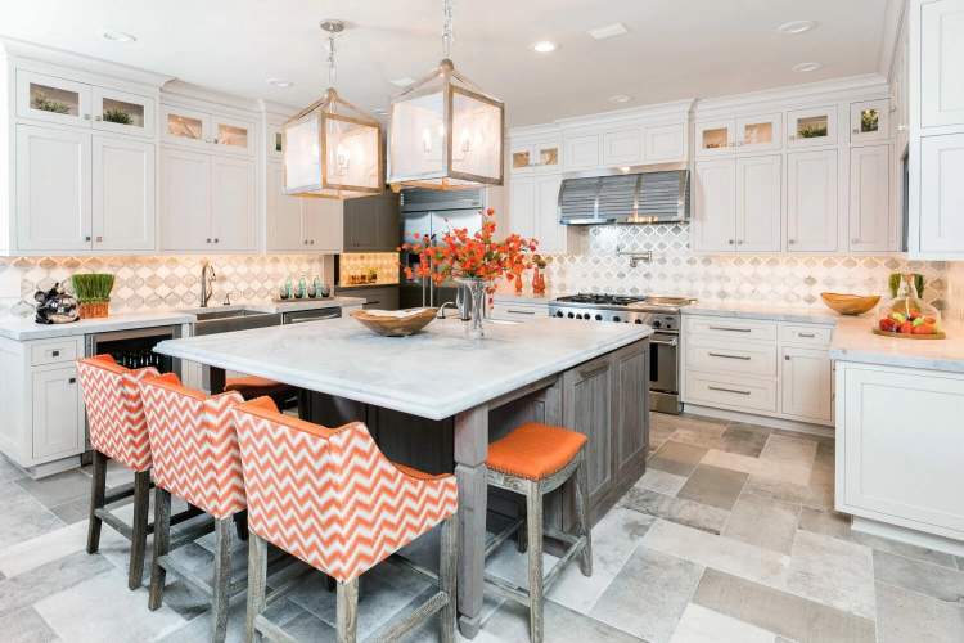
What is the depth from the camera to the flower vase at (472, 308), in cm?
304.3
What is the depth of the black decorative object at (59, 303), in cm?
380.7
